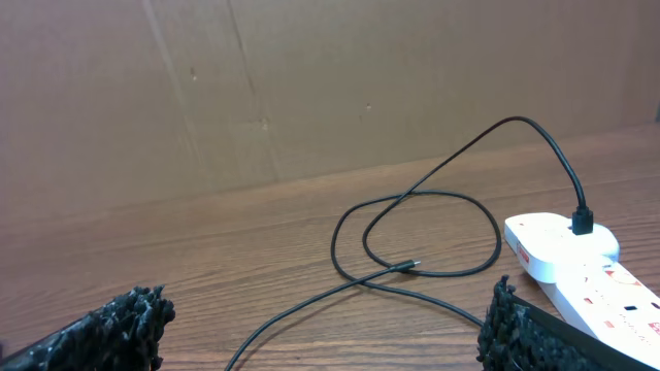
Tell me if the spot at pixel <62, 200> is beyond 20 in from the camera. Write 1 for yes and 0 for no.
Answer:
1
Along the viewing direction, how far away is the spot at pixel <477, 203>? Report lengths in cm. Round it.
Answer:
Roughly 45 cm from the viewpoint.
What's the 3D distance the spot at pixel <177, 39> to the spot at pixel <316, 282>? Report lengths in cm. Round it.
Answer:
The distance is about 47 cm.
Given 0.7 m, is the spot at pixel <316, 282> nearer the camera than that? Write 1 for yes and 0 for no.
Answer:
1
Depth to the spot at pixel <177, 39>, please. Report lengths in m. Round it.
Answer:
The camera is 0.56 m from the spot at pixel <177, 39>.
